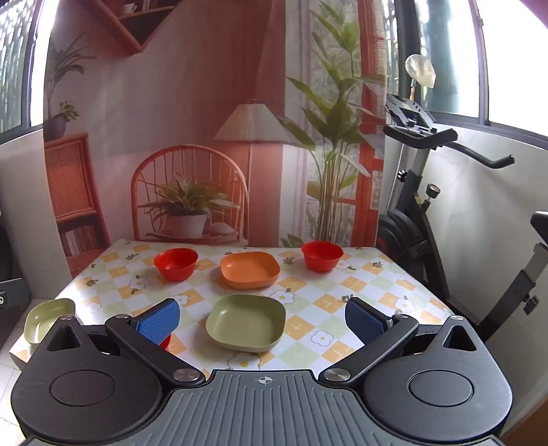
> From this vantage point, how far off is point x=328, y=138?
I'd say 81.2 centimetres.
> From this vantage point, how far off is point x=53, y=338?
I'd say 6.2 centimetres.
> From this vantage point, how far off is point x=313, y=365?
I'd say 40.5 centimetres.
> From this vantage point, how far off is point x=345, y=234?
I'd say 95.3 centimetres.
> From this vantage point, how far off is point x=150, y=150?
I'd say 73.9 centimetres.
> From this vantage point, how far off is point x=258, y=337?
I'd say 46.4 centimetres.
